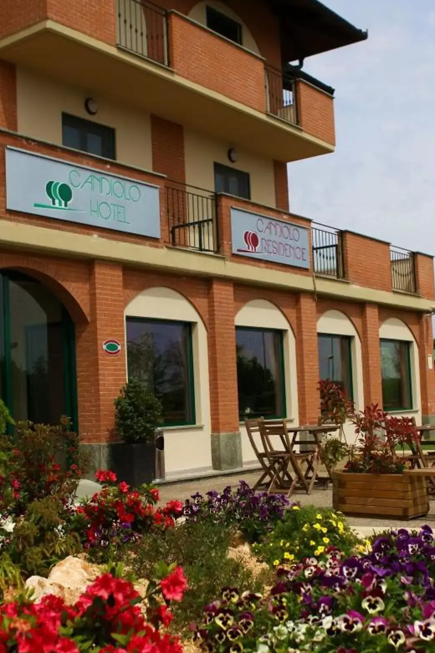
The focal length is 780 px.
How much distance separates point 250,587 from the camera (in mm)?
4282

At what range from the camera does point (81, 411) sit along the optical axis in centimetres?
1138

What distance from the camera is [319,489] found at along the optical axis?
11.2 metres

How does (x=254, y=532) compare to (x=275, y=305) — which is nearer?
(x=254, y=532)

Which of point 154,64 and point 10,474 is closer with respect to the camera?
point 10,474

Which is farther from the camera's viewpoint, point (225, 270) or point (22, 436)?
point (225, 270)

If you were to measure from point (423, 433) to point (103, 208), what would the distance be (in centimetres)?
1093

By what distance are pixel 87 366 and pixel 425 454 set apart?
4.98 metres

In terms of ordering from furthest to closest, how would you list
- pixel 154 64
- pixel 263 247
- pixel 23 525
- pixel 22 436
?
pixel 263 247 > pixel 154 64 > pixel 22 436 > pixel 23 525

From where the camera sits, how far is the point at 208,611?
3495mm

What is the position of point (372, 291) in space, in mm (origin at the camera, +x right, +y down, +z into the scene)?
(3750, -840, 18979)

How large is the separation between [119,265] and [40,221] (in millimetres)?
1658

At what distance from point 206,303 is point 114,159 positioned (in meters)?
2.93

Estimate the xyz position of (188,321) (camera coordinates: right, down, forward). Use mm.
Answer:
(-501, -82, 13576)

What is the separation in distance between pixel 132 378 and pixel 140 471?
1.64 metres

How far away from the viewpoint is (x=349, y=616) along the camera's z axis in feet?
10.1

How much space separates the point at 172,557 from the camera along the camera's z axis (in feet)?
16.2

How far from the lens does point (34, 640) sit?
261 centimetres

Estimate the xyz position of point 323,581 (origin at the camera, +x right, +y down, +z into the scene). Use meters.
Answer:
(0.52, 1.25, 3.75)

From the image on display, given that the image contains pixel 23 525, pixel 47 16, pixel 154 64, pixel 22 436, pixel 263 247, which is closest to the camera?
pixel 23 525

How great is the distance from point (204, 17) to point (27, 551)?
13655 mm

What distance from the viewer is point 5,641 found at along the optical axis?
2680mm

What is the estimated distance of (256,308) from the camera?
15.3 metres
